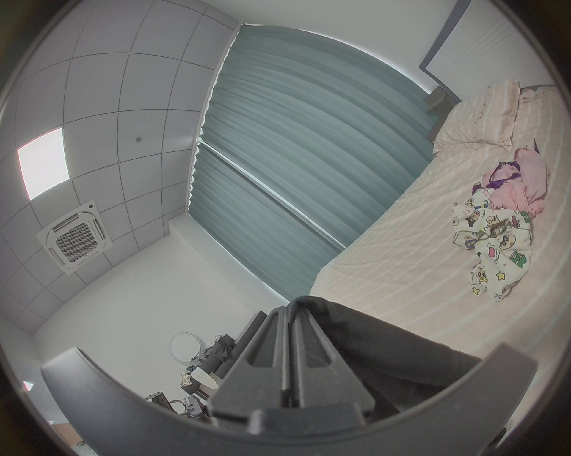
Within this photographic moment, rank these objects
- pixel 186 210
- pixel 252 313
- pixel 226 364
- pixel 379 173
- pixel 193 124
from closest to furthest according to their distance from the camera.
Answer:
1. pixel 379 173
2. pixel 226 364
3. pixel 193 124
4. pixel 252 313
5. pixel 186 210

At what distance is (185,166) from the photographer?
2.179 m

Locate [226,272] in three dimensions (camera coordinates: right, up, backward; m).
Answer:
(-1.018, -0.772, -2.532)

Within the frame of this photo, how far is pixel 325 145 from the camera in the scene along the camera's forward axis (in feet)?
4.510

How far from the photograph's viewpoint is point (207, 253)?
259.3cm

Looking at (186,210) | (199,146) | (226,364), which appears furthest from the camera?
(186,210)

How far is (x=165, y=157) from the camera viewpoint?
68.34 inches

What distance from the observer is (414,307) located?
0.368 m

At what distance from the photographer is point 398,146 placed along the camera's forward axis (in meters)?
1.093

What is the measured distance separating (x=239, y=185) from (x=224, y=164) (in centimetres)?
38.7

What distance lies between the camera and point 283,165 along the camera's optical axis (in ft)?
5.440

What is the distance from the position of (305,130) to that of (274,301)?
260.0cm

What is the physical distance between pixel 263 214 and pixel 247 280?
128.6 cm

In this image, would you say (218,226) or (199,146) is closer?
(199,146)

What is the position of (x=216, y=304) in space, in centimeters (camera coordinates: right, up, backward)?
(-118.5, -132.5, -236.5)

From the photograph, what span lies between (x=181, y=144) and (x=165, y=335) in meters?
2.869

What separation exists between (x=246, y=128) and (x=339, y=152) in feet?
3.704

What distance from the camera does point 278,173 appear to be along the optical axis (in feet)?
5.667

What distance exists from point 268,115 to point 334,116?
709 mm

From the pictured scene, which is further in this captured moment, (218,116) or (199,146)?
(199,146)

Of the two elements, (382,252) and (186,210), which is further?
(186,210)

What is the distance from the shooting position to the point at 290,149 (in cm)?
154.7

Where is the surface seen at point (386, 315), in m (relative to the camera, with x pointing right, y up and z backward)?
(0.371, -0.320, -0.457)
